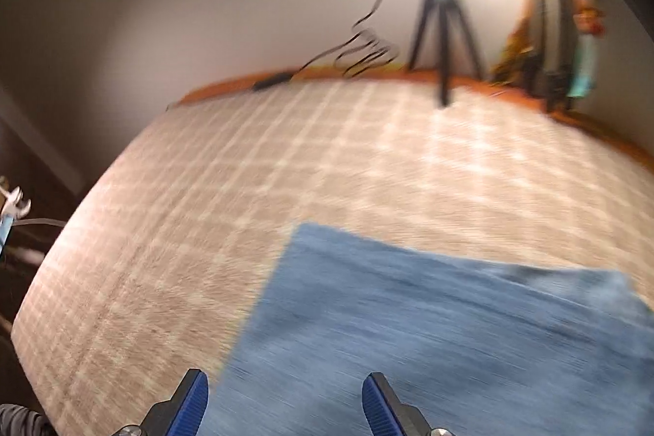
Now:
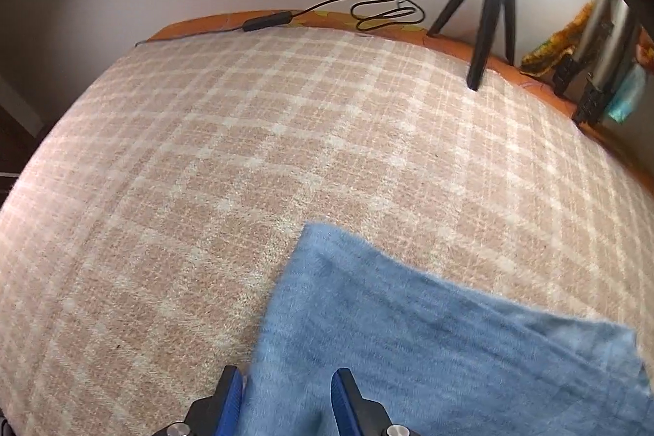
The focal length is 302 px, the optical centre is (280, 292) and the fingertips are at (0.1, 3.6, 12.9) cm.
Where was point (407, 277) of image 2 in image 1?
[375, 248]
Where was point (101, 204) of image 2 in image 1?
[145, 231]
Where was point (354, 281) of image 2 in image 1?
[328, 257]
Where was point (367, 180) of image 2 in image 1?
[350, 190]
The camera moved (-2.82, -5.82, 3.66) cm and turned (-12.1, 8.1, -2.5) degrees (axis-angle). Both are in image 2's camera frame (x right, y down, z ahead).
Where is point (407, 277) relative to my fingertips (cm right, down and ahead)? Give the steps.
In image 1: (375, 248)
Lens distortion: small
Without the rotation = (375, 248) rotated by (12.1, -8.1, 2.5) degrees = (337, 186)
Disparity in y = 186 - 277 = -91 px
Pixels from centre = 186 - 292 = -106 px
Depth = (focal length * move down - pixels from centre * move ahead) / disparity = (302 * (-5.82) - (-106) * 3.66) / (-91) = (-1757.64 - (-387.96)) / (-91) = -1369.68 / (-91) = 15.1 cm
Right of the camera ≈ 6.7 cm
Down from the camera ≈ -0.8 cm
Offset = (right, down, depth) - fingertips = (6.7, -0.8, 15.1) - (0.1, 3.6, 12.9) = (6.6, -4.4, 2.2) cm
Is that point where the fingertips would close? no
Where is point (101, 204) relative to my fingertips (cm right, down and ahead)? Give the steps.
In image 1: (145, 231)
Lens distortion: too large to triangulate
Depth by eye ≈ 22.7 cm
Right of the camera ≈ -16.0 cm
Down from the camera ≈ -7.9 cm
Offset = (right, down, depth) - fingertips = (-16.0, -7.9, 22.7) - (0.1, 3.6, 12.9) = (-16.1, -11.5, 9.8) cm
Is that point where the fingertips would close? no
